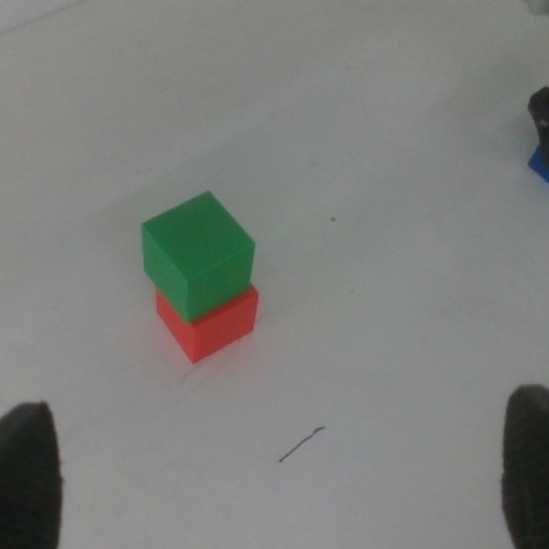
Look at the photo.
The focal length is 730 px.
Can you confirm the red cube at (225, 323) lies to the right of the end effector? No
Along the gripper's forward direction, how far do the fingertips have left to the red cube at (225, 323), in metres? 0.344 m
